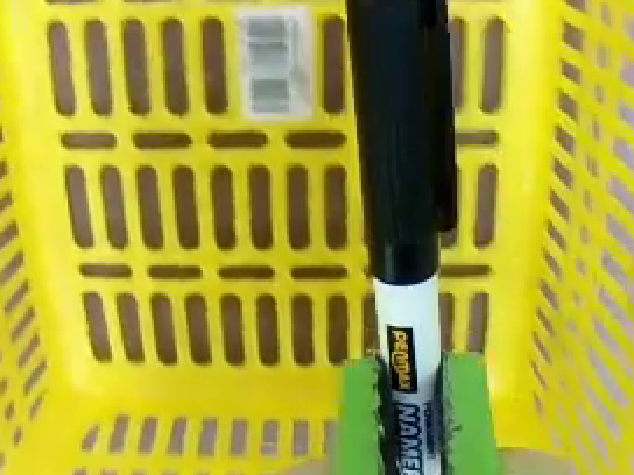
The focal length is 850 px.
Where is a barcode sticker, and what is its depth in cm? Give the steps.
Location: (276, 33)
Opposite edges: (275, 11), (280, 120)
Size in the image = sqrt((280 - 275)**2 + (120 - 11)**2) = 109 px
True size ~ 3.8 cm
Distance = focal length * true size / size in the image = 850 * 3.8 / 109 = 29.6 cm
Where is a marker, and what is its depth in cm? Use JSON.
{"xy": [395, 15], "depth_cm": 11.8}
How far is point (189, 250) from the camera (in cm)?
31.1
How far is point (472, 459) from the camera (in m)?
0.117
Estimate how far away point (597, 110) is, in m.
0.250
